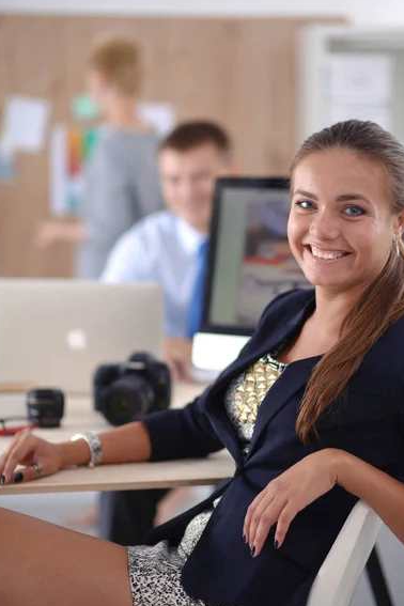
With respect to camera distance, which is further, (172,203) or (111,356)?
(172,203)

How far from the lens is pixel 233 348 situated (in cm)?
227

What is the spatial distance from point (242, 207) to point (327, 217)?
894mm

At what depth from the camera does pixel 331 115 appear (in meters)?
4.89

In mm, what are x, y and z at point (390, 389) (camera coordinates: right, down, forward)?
(253, 116, 1313)

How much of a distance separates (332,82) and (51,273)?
5.63ft

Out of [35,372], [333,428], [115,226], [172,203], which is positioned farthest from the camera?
[115,226]

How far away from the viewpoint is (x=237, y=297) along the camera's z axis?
7.47ft

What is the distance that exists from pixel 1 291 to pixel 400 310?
114cm

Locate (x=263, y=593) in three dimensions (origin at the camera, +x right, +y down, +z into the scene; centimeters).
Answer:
(8, 39, 131)

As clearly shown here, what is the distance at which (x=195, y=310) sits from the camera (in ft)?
8.59

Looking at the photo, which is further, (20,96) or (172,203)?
(20,96)

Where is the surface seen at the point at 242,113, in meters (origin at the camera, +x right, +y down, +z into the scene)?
(0.21, -0.98, 5.06)

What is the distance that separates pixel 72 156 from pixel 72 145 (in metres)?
0.05

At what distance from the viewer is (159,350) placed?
233 cm

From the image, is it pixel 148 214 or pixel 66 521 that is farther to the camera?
pixel 148 214

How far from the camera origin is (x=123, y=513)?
225 cm

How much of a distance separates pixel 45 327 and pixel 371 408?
3.68 ft

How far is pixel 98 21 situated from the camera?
4969mm

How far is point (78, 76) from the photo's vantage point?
4986 mm

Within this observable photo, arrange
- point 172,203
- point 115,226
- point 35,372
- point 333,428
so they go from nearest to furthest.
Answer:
point 333,428
point 35,372
point 172,203
point 115,226

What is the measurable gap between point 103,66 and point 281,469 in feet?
12.3

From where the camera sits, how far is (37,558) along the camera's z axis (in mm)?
1357
